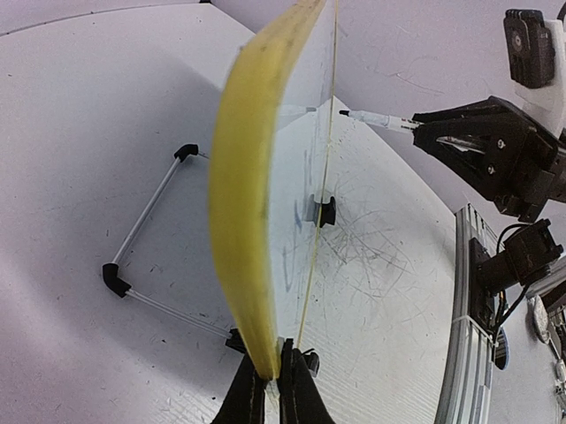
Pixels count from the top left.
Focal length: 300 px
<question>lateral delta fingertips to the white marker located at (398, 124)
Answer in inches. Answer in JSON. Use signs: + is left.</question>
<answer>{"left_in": -3.4}</answer>
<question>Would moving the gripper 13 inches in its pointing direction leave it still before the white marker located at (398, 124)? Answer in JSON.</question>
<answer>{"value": false}</answer>
